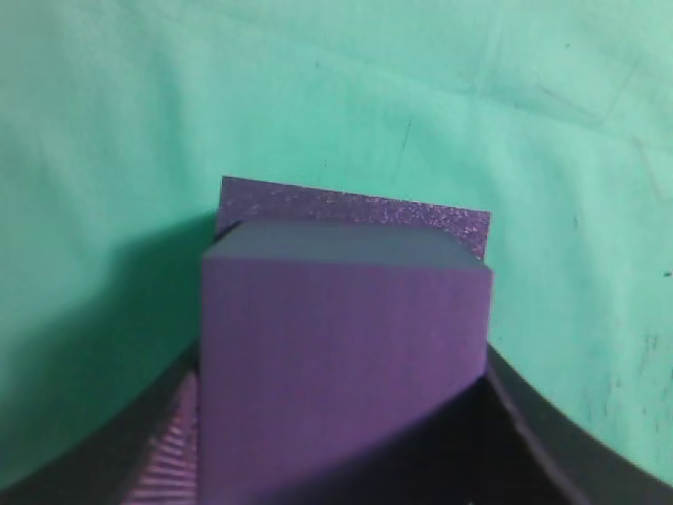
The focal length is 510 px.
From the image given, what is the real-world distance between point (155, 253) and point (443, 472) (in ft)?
0.57

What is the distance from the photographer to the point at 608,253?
221 millimetres

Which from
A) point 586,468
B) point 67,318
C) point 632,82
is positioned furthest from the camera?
point 67,318

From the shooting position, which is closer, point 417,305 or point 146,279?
point 417,305

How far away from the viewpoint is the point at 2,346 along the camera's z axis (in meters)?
0.24

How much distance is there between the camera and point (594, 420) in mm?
227

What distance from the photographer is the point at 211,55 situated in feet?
0.75

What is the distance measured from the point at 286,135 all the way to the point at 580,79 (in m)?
0.13

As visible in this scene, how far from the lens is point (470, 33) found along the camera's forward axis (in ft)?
0.72

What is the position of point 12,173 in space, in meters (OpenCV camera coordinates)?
(-0.149, -0.028, 0.237)

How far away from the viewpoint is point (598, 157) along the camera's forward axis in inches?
8.61

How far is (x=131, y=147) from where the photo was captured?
233mm

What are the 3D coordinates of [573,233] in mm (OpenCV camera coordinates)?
(100, 0, 222)

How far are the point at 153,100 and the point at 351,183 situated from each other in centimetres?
9.6

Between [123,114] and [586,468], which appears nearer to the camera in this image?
[586,468]

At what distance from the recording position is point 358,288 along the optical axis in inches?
3.72

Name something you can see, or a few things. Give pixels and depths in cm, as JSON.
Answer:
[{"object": "block", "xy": [342, 359], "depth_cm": 9.6}]

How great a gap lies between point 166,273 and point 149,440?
0.17 m
